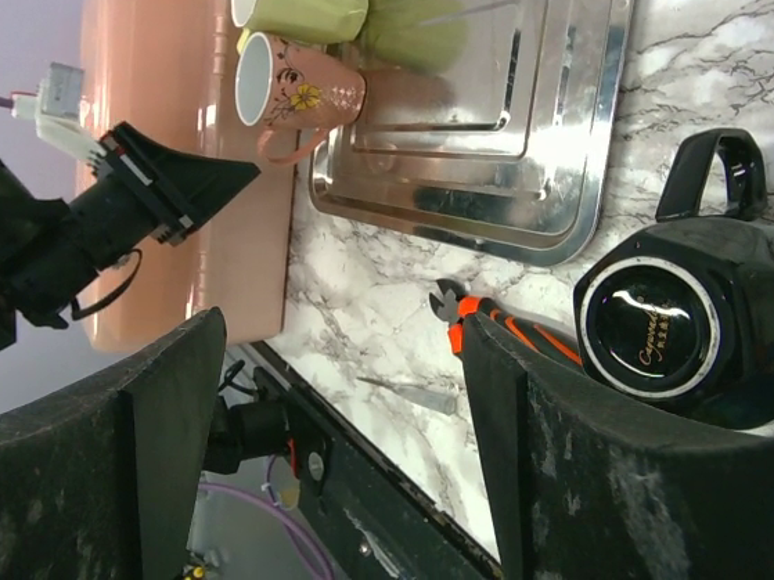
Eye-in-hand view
To pass between the black mug near (687, 313) and the pink flowered ceramic mug near (291, 87) without going around either, which side of the black mug near (687, 313) should the fingers skim past, right or left?
=> left
Which direction, left or right, would the black mug near (687, 313) need to go to end up on the other side of the pink flowered ceramic mug near (291, 87) as seen by the camera?
=> left
Which statement about distance from the camera is false: the black mug near (687, 313) is nearer or the pink flowered ceramic mug near (291, 87) is nearer?
=> the pink flowered ceramic mug is nearer
Trimming the image from the top edge downward, which of the pink flowered ceramic mug near (291, 87) or the black mug near (687, 313) stays visible longer?
=> the black mug
